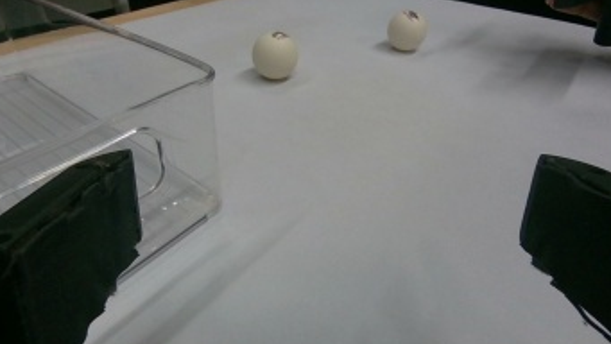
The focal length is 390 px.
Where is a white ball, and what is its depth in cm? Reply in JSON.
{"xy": [273, 52], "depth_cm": 32.4}
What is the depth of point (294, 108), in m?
0.308
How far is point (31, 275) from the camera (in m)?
0.056
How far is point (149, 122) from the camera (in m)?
0.149
